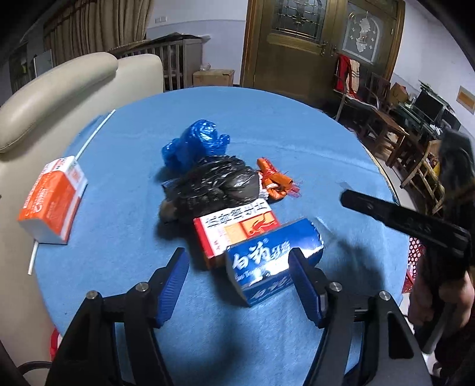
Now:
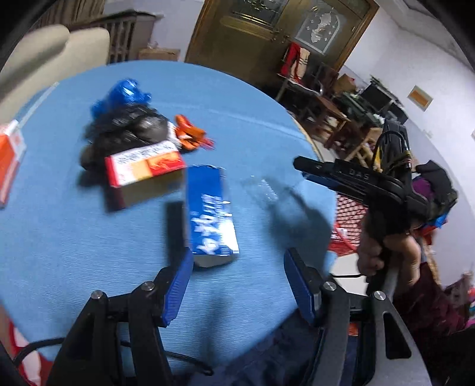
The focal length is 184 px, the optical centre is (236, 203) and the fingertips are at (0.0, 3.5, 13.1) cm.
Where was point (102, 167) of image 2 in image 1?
[189, 227]
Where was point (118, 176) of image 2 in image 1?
[212, 243]
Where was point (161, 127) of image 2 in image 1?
[253, 185]
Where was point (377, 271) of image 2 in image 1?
[425, 322]
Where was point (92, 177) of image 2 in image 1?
[172, 230]
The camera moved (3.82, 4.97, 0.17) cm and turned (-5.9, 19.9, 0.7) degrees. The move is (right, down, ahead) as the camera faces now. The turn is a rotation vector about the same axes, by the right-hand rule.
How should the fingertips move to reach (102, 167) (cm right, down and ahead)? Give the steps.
Same point in image 1: (189, 227)
Lens distortion: too large to triangulate
Depth by eye ≈ 18.2 cm
Right of the camera ≈ -16.8 cm
Down from the camera ≈ -4.4 cm
From the fingertips = (right, down, depth) − fingertips = (-16.8, -4.4, 18.2) − (0.0, 3.5, 13.1) = (-16.8, -7.9, 5.1) cm
Between the fingers? no
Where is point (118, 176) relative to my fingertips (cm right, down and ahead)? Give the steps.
Same point in image 1: (212, 243)
Lens distortion: too large to triangulate
Depth by eye ≈ 15.8 cm
Right of the camera ≈ -12.0 cm
Down from the camera ≈ -2.7 cm
From the fingertips = (right, down, depth) − fingertips = (-12.0, -2.7, 15.8) − (0.0, 3.5, 13.1) = (-12.0, -6.2, 2.7) cm
Between the fingers? no
